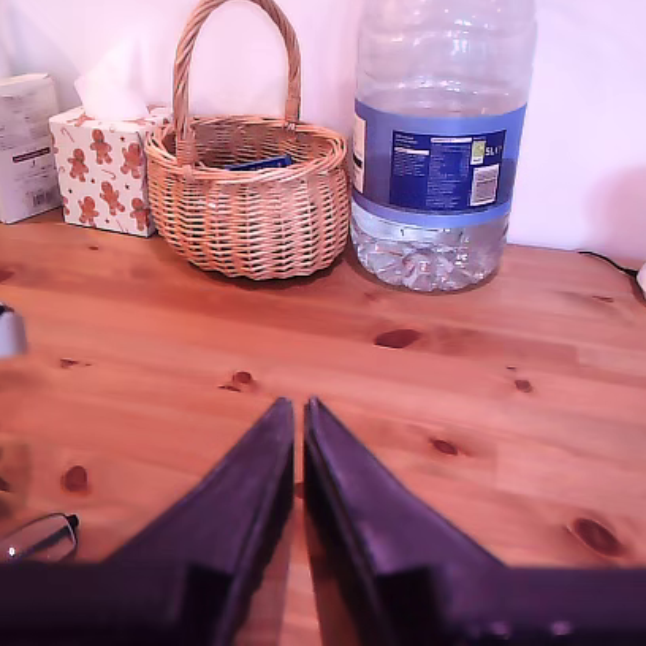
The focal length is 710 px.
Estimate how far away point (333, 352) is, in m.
0.603
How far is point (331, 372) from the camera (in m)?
0.578
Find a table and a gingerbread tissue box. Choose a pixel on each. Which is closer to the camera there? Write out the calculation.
Table: at (482, 409), depth ≈ 53.4 cm
Gingerbread tissue box: at (95, 167), depth ≈ 77.9 cm
Compare the depths: 53.4 < 77.9
Answer: table
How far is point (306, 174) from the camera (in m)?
0.649
